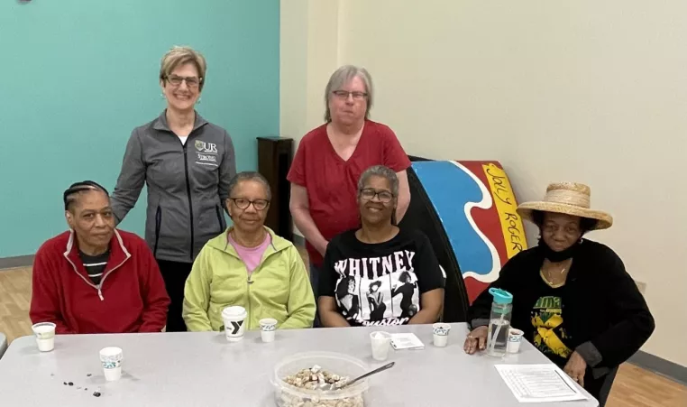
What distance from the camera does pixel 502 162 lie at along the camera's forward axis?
3781 mm

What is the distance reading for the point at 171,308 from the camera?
241 centimetres

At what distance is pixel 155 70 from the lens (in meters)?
4.90

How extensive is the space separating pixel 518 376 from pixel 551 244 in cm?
55

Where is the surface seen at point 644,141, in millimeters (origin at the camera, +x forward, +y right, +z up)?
(3004, 1567, 324)

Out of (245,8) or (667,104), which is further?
(245,8)

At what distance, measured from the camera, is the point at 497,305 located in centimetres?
180

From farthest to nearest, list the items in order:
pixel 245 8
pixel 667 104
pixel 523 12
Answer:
pixel 245 8 > pixel 523 12 > pixel 667 104

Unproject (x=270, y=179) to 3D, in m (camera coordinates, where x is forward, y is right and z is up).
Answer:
(5.36, -0.68, 0.23)

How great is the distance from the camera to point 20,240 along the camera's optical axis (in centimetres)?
460

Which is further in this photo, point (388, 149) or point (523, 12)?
point (523, 12)

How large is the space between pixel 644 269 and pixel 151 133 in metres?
2.58

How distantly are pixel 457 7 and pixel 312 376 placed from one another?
127 inches

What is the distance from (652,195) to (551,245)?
1.39m

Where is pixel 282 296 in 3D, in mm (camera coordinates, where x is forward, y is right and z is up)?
(2072, -219, -334)

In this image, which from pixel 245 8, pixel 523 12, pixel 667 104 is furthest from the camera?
pixel 245 8

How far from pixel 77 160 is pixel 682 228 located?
14.1 ft

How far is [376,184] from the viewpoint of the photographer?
6.88 feet

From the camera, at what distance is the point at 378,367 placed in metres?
1.59

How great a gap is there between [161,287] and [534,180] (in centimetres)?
241

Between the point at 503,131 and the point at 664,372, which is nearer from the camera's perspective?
the point at 664,372

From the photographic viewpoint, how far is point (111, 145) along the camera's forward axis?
482cm

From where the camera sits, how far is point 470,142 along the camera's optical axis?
400cm
